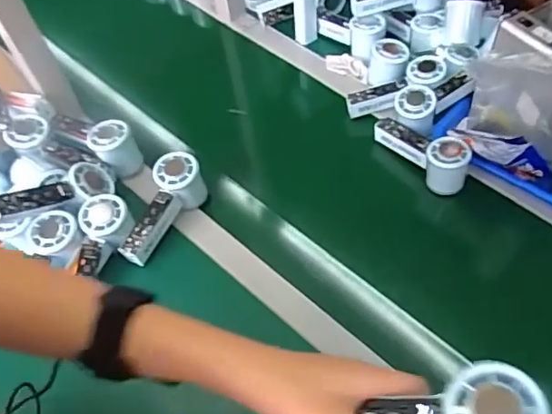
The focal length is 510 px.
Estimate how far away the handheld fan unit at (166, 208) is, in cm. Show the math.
Endpoints: (199, 164), (117, 250)
Actual span ~ 15.5 cm
Span in the image = sqrt((199 - 117)**2 + (250 - 164)**2) = 119 px
Distance = focal length * actual span / span in the image = 510 * 15.5 / 119 = 66.4 cm
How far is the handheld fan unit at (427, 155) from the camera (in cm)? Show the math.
Endpoints: (374, 135), (470, 162)
Actual span ~ 14.1 cm
Span in the image = sqrt((470 - 374)**2 + (162 - 135)**2) = 100 px
Distance = focal length * actual span / span in the image = 510 * 14.1 / 100 = 71.9 cm
